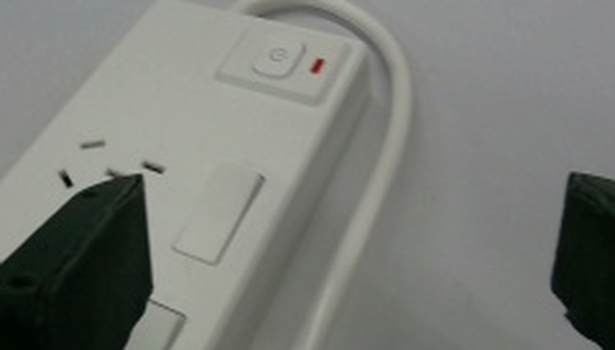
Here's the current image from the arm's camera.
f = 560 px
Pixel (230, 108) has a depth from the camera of 17.4 centimeters.
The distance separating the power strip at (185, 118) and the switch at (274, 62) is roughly 3.4 centimeters.
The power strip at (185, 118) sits 17.4 centimeters from the camera.
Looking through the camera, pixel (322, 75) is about 17.6 centimeters away.
